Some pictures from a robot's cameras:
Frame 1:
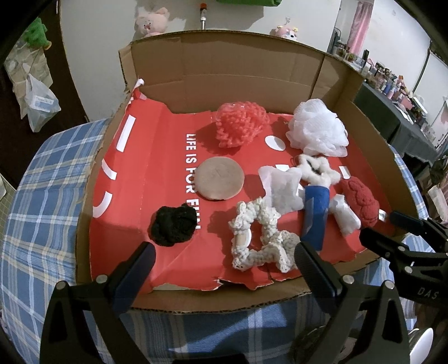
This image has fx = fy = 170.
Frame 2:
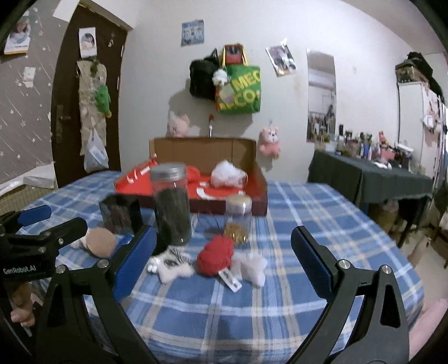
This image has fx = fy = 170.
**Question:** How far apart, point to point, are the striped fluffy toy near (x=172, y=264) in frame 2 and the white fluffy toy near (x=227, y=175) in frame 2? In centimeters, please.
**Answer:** 32.1 cm

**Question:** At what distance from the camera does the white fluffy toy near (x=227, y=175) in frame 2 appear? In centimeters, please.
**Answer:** 49.2 cm

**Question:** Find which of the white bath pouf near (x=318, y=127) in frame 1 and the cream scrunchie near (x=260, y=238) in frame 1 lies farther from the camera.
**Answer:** the white bath pouf

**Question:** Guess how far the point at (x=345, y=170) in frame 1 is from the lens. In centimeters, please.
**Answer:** 22.5 cm

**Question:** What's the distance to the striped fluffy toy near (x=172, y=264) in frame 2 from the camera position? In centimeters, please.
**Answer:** 20.9 cm

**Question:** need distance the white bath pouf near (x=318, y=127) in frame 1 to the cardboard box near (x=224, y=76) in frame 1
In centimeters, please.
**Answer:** 15.0 cm

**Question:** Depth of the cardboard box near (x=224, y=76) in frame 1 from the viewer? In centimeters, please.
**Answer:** 20.6 cm

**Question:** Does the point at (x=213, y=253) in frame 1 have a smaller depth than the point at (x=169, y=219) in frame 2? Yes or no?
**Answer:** yes

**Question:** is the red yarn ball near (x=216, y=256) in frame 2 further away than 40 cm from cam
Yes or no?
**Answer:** no

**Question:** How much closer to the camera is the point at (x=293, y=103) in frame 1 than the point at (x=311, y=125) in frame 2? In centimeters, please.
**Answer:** 105.3 cm

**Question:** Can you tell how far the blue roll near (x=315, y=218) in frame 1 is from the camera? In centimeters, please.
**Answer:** 15.8 cm

